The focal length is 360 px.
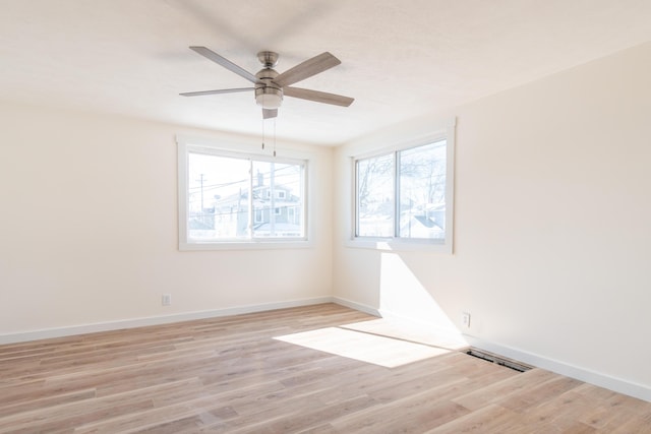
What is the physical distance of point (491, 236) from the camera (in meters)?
3.23

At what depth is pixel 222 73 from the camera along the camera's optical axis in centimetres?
278

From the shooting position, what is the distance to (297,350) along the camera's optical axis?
3.26 meters

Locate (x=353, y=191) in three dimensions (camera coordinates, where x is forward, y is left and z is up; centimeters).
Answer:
(511, -40, 36)

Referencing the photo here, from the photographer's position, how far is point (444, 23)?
6.88 ft

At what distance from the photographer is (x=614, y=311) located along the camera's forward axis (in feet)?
8.06

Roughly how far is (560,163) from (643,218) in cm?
65

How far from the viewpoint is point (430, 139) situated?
12.8 feet

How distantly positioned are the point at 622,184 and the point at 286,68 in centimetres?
250

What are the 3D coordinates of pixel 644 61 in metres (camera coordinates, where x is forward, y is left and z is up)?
(2.33, -2.08, 1.02)

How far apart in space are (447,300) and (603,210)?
1.60 meters

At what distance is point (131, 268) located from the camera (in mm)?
3986

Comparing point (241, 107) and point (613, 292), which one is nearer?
point (613, 292)

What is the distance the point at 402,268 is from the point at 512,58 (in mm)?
2434

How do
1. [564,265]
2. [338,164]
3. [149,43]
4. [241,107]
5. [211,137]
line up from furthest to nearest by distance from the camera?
[338,164], [211,137], [241,107], [564,265], [149,43]

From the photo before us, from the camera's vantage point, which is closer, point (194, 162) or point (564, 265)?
point (564, 265)

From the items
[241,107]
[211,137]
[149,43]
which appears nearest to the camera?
[149,43]

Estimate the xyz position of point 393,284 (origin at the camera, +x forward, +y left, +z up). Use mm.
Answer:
(4320, -817, -811)

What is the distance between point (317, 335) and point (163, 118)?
2.90 meters

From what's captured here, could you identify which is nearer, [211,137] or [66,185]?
[66,185]

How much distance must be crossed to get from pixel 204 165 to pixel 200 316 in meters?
1.89

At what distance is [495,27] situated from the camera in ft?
7.00

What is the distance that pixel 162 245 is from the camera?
4.16m
